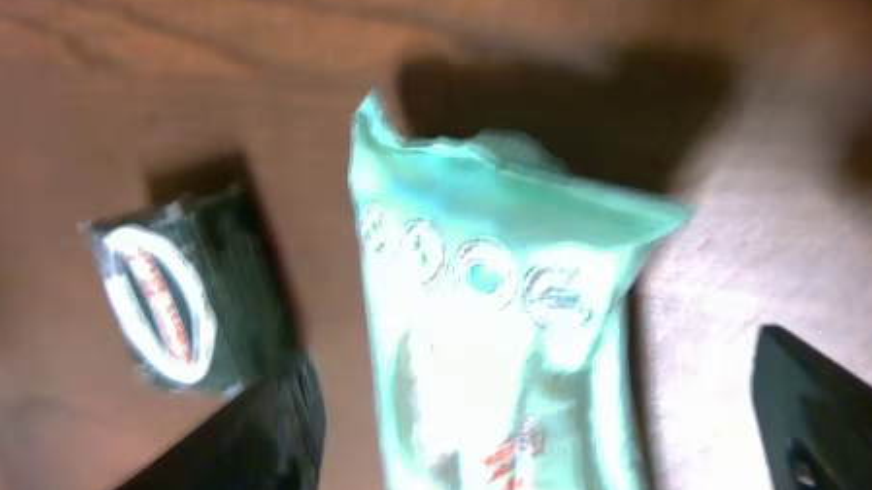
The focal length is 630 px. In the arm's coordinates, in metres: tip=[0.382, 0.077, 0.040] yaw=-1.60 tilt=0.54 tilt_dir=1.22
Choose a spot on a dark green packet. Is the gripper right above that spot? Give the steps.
Dark green packet: pixel (183, 259)
Going straight down, the gripper lands at: (593, 316)
Gap right in the image: about -0.131 m
Gap up in the image: about -0.018 m, after correcting for the viewing angle (in raw pixels, the point is above the landing spot)
Image right, in the arm's axes = (cos(yaw), sin(yaw)) = (cos(-1.60), sin(-1.60)) = (-0.029, -1.000)
Image up, in the arm's axes = (-sin(yaw), cos(yaw)) = (1.000, -0.029)
Move = gap right * image right + gap up * image up = -0.131 * (-0.029, -1.000) + (-0.018) * (1.000, -0.029) = (-0.014, 0.132) m
New position = tip + move = (0.382, 0.077) + (-0.014, 0.132) = (0.368, 0.209) m
Length of the move = sqrt((-0.014)^2 + 0.132^2) = 0.133 m
Lined up (within 0.02 m)? 0.133 >= 0.02, so no
